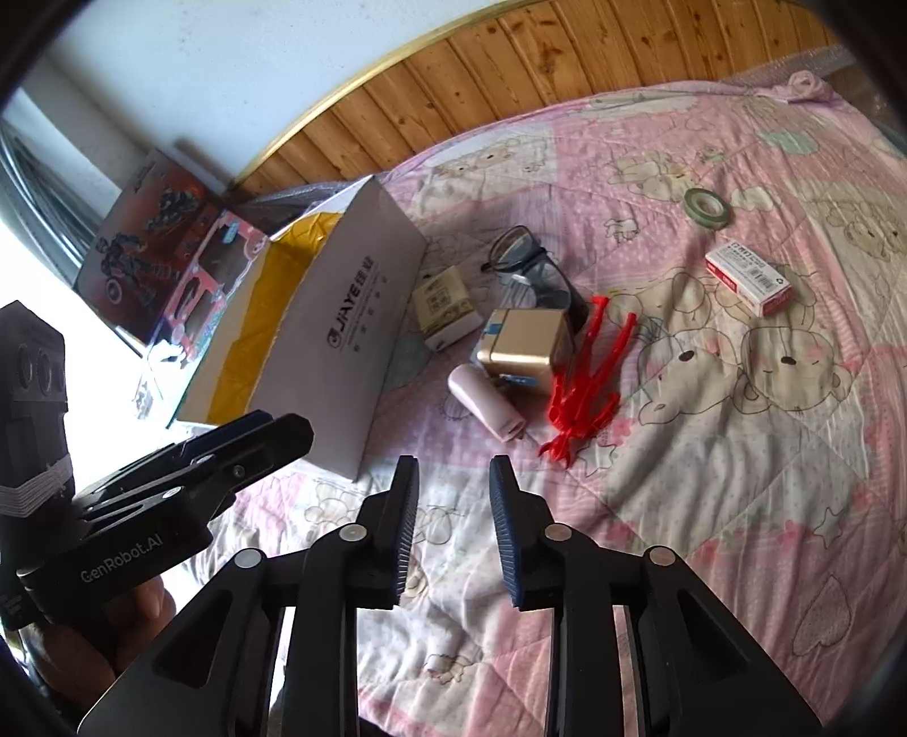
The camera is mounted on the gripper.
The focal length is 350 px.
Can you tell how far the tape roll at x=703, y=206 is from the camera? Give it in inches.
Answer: 9.1 inches
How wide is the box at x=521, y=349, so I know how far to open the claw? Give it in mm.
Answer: 62 millimetres
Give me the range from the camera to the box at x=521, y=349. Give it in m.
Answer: 0.221 metres
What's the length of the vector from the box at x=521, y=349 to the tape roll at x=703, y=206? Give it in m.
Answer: 0.236 metres
